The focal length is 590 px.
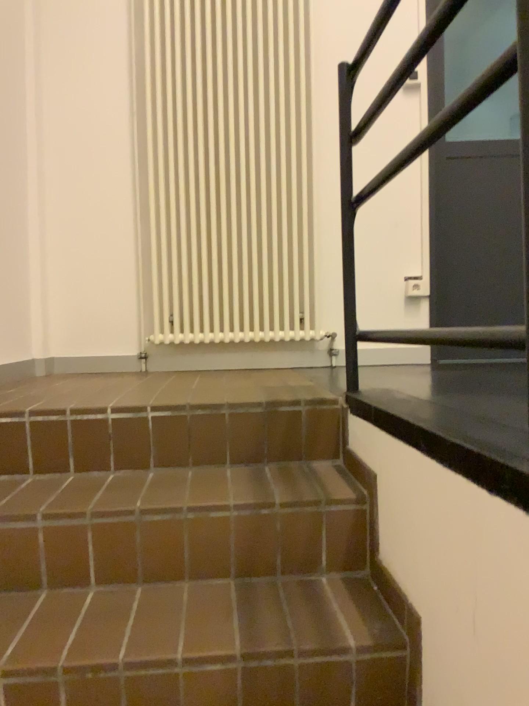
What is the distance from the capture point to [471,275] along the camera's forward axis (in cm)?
278

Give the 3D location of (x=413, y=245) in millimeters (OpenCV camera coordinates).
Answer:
(689, -458, 2688)

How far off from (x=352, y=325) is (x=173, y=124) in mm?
1564

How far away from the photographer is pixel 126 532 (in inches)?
51.8

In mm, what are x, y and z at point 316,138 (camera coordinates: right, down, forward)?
(243, -939, 2652)

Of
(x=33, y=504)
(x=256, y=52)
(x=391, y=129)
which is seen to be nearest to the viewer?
(x=33, y=504)

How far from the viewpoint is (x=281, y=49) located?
103 inches

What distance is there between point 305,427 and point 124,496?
52 cm

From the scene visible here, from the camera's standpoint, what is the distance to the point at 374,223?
8.83 feet

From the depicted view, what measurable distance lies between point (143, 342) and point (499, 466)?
220 centimetres

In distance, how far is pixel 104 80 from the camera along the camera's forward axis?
2.74 metres

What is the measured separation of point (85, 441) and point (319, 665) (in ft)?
2.74

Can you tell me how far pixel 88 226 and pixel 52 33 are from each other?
2.97 feet

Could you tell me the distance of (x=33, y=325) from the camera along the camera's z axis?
2457mm

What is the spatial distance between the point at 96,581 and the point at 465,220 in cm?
228

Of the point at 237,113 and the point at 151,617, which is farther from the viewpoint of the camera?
the point at 237,113

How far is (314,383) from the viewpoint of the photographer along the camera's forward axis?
6.41 ft

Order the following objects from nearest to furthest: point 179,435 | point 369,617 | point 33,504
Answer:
1. point 369,617
2. point 33,504
3. point 179,435

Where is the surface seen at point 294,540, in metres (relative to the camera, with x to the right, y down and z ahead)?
(0.07, 0.45, 1.35)

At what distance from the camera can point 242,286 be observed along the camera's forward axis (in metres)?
2.70

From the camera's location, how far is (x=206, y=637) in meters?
1.10

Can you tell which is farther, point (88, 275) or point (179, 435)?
point (88, 275)

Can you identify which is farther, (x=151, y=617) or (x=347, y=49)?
(x=347, y=49)
